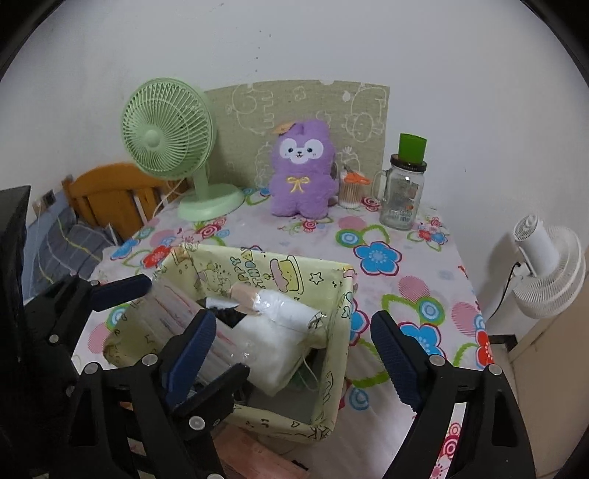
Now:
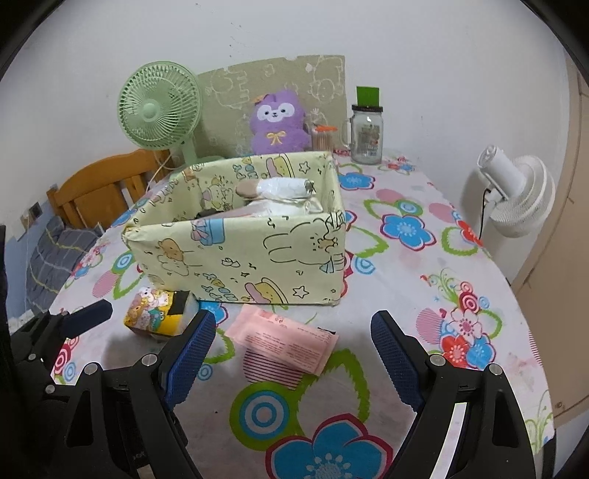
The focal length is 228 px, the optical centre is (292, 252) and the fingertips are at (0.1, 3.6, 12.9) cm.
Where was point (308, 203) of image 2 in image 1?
[308, 337]
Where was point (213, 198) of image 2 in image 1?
[209, 280]
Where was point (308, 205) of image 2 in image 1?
[308, 339]
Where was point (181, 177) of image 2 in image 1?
[171, 260]
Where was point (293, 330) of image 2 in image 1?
[269, 463]
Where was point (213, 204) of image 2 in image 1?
[209, 286]
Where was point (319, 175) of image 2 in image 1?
[333, 288]
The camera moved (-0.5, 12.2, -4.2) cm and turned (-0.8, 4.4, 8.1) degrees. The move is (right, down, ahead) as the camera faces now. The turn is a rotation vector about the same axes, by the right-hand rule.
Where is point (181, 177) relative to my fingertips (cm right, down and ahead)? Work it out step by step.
In image 1: (171, 260)
Lens distortion: too large to triangulate
Depth by eye ~ 25.4 cm
Right of the camera ~ -14.2 cm
Down from the camera ~ -9.6 cm
From the fingertips = (right, down, depth) - fingertips = (-14.2, -9.6, 25.4) - (0.1, 3.6, 12.9) = (-14.3, -13.2, 12.5) cm
Between the fingers? no
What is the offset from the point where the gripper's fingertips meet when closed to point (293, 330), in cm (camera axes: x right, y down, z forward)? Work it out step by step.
In image 1: (269, 463)
Lens distortion: too large to triangulate
Depth by eye ~ 18.0 cm
Right of the camera ~ 0.0 cm
Down from the camera ~ 6.4 cm
From the fingertips = (right, down, depth) - fingertips = (0.0, 6.4, 18.0) - (0.1, 3.6, 12.9) = (-0.1, 2.8, 5.1) cm
Between the fingers? no
